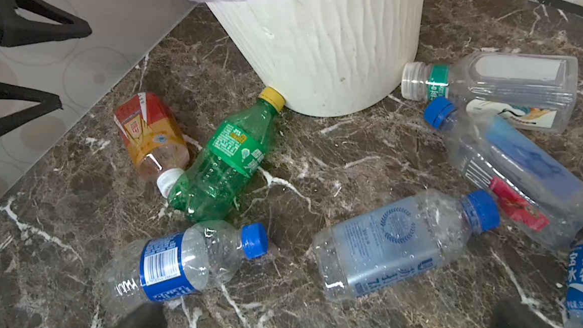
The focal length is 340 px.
To retreat from the blue-labelled bottle @ (x=545, y=199), should a gripper at the image's centre head left or right in the picture? Format: JSON
Answer:
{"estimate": "left"}
If the blue-labelled bottle @ (x=545, y=199) were knocked directly away from the blue-capped bottle @ (x=179, y=264), would it slide toward the left or right edge of the picture? Format: JSON
Answer:
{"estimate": "right"}
